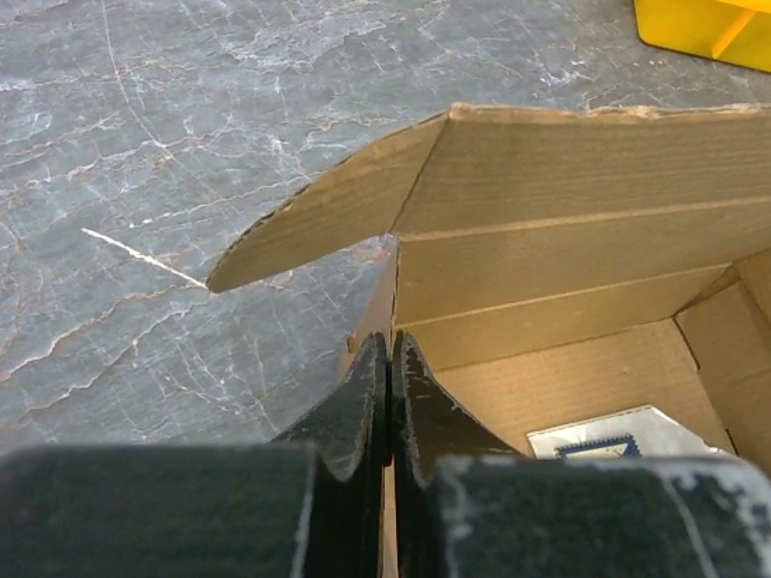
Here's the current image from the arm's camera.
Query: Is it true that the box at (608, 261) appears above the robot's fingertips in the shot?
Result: Yes.
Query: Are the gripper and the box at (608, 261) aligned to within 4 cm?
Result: No.
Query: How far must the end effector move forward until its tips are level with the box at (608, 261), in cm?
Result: Looks like 4 cm.
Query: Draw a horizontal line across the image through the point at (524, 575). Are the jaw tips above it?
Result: Yes.
